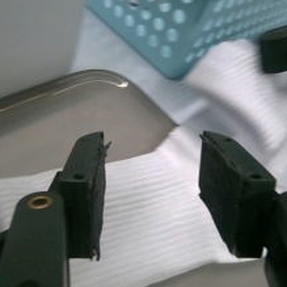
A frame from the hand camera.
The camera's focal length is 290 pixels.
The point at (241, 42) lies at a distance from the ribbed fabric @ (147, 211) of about 12.2cm.
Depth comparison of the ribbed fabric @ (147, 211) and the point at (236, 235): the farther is the ribbed fabric @ (147, 211).
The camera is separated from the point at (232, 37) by 26.6cm.
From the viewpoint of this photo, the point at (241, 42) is 18.6cm away.
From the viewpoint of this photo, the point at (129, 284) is 13.8cm away.
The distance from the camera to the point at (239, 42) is 18.5cm.
